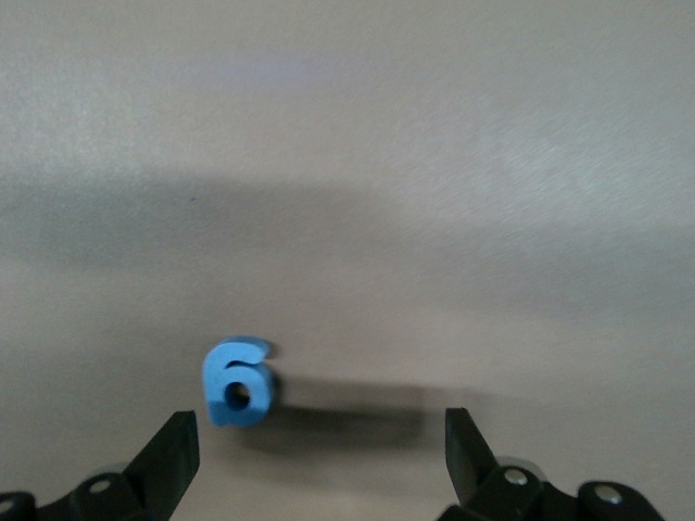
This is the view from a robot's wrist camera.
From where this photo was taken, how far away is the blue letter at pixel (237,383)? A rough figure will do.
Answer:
~6 inches
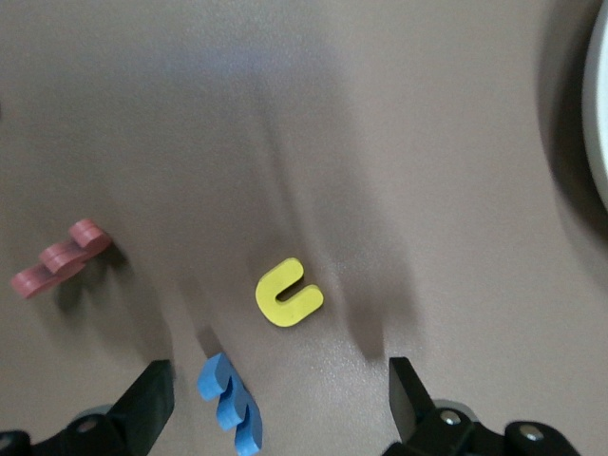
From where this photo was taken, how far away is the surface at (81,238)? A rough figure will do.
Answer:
~5 inches
